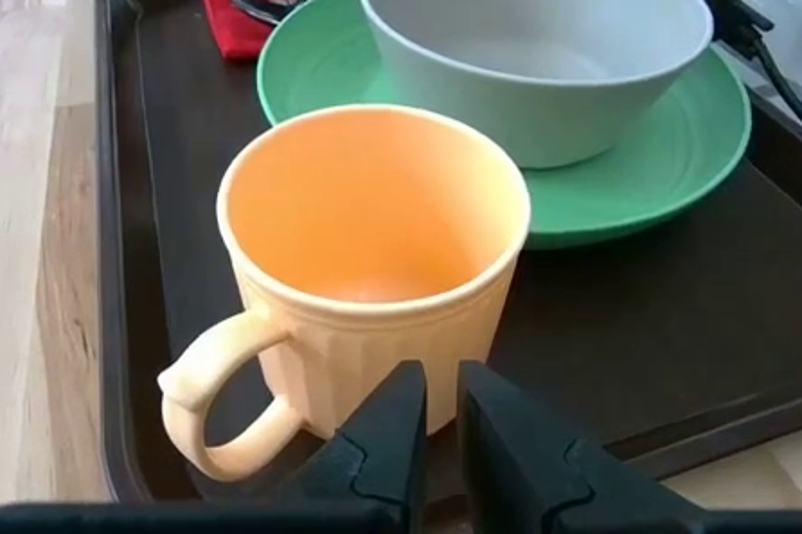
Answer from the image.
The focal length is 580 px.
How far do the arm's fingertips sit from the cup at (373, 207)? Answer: 11.4 cm.
